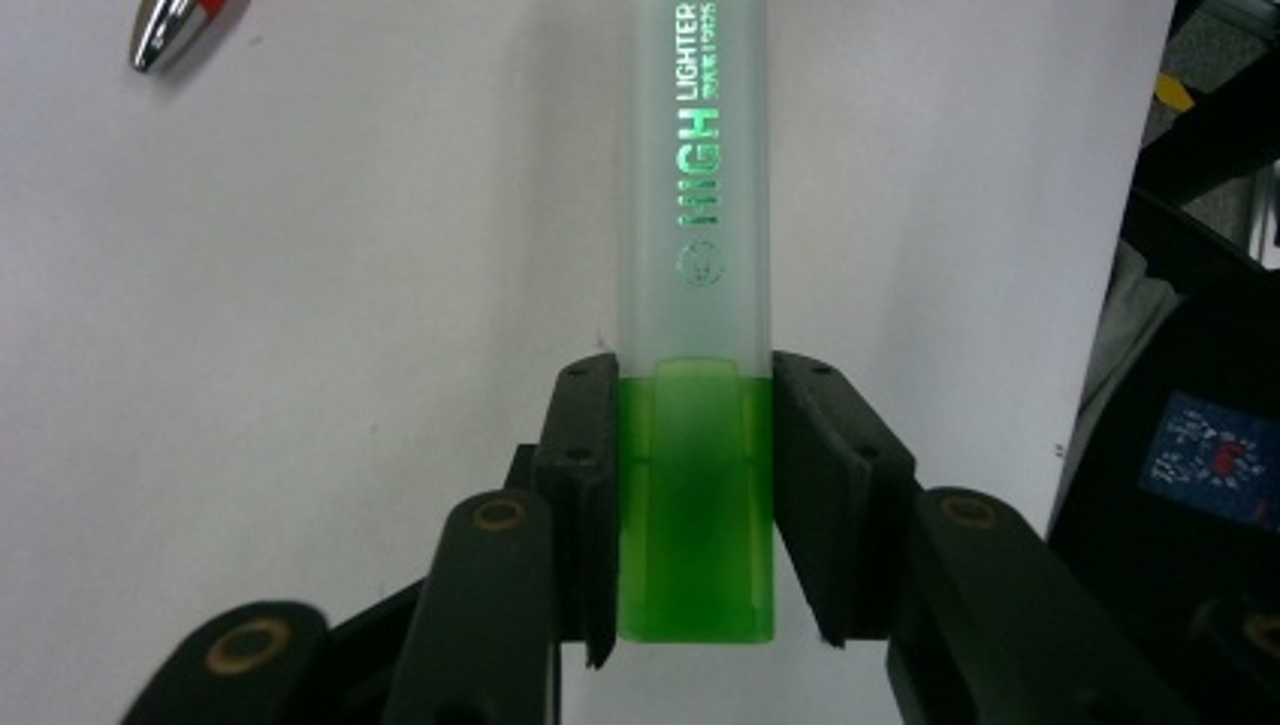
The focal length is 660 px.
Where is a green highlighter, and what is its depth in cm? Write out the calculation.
Position in the image: (695, 460)
Edges: (623, 321), (768, 321)
Size in the image = 768 - 623 = 145 px
True size ≈ 1.9 cm
Depth = focal length × true size / size in the image = 660 × 1.9 / 145 = 8.6 cm
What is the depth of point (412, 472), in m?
0.128
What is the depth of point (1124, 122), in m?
0.168
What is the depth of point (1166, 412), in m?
0.281
